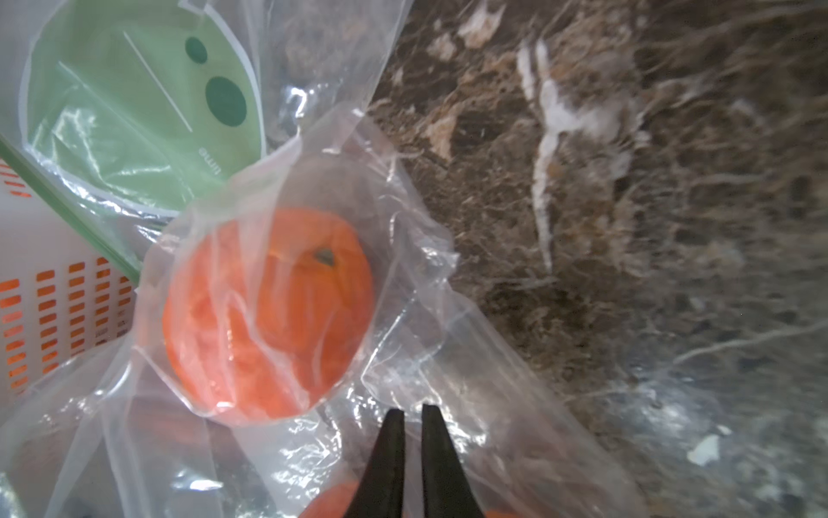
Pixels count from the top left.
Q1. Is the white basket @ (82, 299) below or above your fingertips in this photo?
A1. above

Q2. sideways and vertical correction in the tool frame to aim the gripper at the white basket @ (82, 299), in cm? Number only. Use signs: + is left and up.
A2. +22.1, -2.1

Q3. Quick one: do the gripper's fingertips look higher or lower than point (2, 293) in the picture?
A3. lower

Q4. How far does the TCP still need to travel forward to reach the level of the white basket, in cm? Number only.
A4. 9.5

